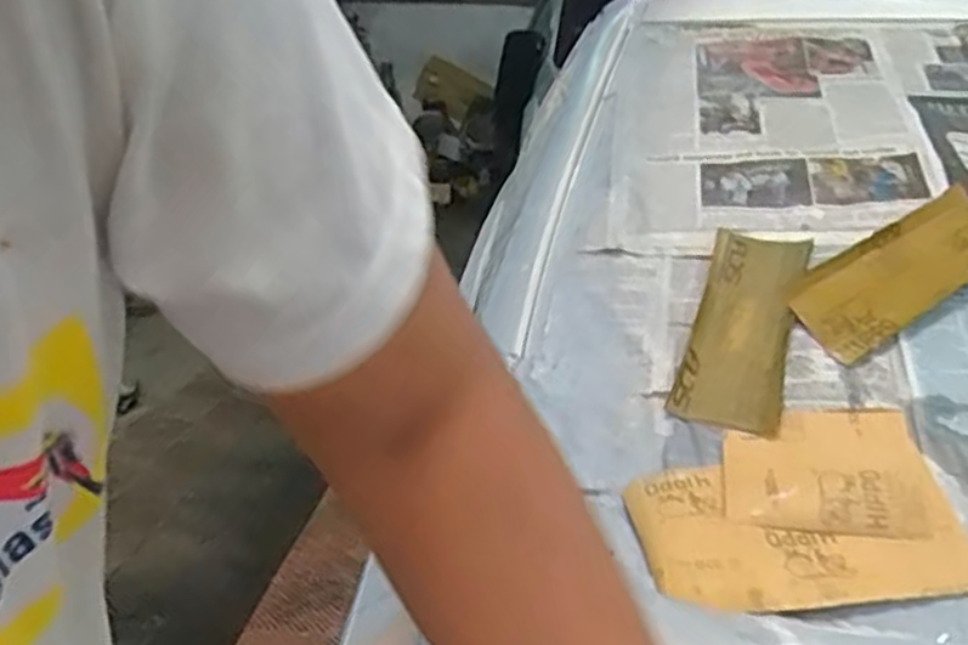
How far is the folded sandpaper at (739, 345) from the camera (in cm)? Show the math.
Endpoints: (757, 237), (719, 426)
Actual size ≈ 16.9 cm
Size in pixels = √((757 − 719)² + (426 − 237)²) = 193 px
Focal length ≈ 870 px
Distance from the camera = focal length × actual size ÷ size in pixels = 870 × 16.9 ÷ 193 = 76.2 cm
